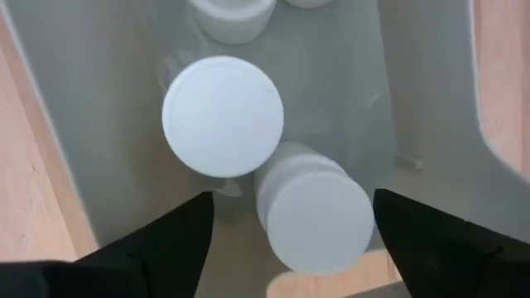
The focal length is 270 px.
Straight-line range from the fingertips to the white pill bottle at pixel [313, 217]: 2.7 cm.
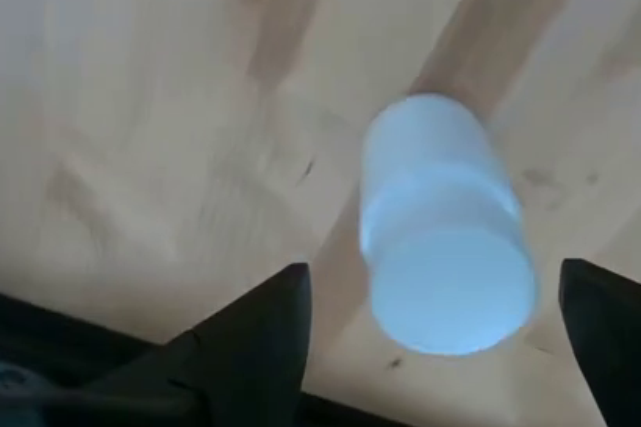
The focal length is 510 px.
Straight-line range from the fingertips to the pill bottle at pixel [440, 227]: 1.3 cm.
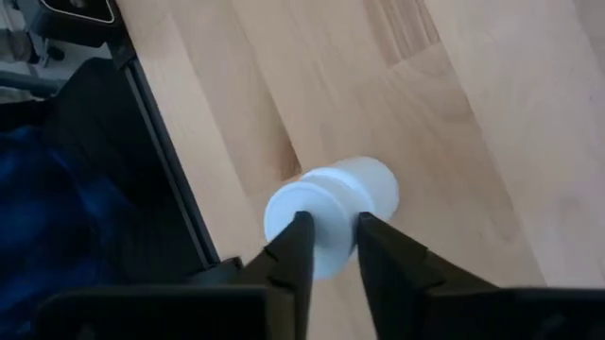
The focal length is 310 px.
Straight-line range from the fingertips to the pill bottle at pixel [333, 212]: 1.3 cm.
